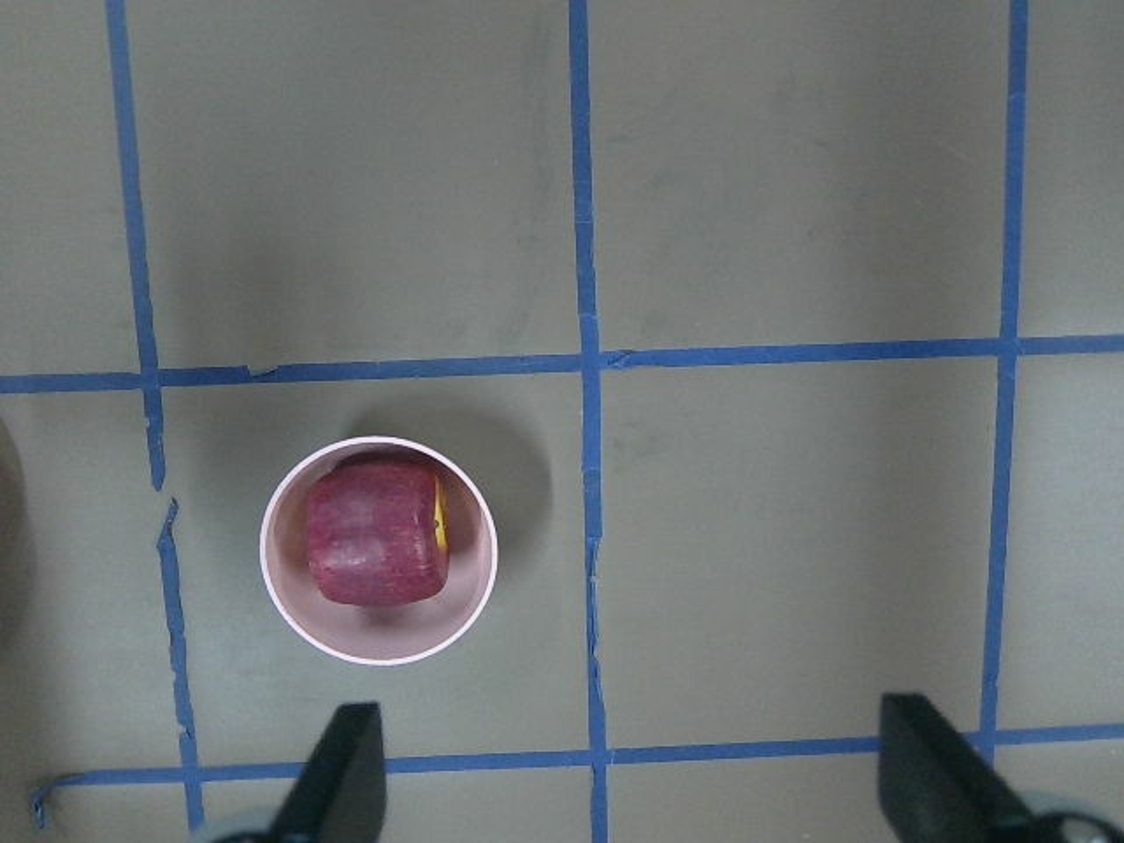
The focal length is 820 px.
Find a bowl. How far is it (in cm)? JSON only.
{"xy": [353, 633], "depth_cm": 43.2}
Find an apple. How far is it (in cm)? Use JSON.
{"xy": [376, 513], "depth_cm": 40.1}
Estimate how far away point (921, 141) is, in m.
0.437
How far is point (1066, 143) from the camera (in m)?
0.439
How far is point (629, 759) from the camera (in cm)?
49.0
